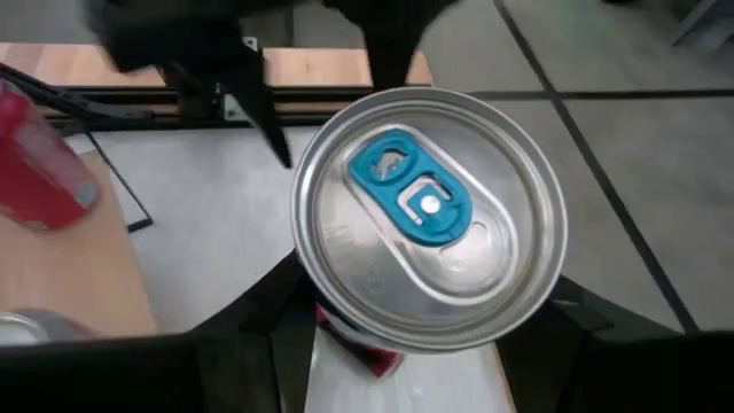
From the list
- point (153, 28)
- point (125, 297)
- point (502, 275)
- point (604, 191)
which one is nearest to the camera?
point (502, 275)

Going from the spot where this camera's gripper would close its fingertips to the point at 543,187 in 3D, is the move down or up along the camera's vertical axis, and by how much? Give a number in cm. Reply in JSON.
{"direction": "up", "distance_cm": 2.2}

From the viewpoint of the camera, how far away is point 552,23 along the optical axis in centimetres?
262.2

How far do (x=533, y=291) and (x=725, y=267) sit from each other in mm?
2284

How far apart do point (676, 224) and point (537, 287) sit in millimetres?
2248

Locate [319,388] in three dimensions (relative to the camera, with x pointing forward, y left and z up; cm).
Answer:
(40.8, 5.2, -20.1)

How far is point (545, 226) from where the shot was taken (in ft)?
0.236

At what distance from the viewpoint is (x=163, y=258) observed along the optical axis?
17.95 inches

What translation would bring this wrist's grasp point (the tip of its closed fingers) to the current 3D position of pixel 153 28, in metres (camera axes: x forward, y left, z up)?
(0.012, 0.081, 0.077)

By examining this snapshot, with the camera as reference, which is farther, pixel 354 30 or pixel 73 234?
pixel 354 30

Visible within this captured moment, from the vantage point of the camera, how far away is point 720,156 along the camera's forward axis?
2.091 metres

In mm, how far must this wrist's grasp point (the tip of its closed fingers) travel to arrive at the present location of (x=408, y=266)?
43

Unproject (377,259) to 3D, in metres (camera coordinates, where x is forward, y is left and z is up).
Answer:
(0.067, -0.002, -0.010)

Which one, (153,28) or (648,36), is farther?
(648,36)

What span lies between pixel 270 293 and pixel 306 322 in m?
0.013

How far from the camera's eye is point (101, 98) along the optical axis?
1.802ft

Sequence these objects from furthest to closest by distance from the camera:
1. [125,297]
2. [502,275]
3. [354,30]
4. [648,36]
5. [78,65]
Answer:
[648,36]
[354,30]
[78,65]
[125,297]
[502,275]

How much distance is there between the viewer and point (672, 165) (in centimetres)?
199.3

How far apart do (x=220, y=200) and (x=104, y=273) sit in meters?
0.222

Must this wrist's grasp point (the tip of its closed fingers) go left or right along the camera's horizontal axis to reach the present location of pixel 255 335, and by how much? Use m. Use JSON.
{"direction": "left", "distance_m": 0.028}

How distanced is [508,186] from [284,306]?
4.9 cm

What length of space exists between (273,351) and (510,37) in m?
2.811

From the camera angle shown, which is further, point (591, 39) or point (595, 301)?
point (591, 39)

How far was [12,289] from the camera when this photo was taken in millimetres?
280

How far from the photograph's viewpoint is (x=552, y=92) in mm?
2187

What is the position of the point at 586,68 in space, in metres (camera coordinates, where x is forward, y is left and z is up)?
(2.386, -1.424, 0.893)

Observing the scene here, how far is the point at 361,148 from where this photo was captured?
7.3 cm
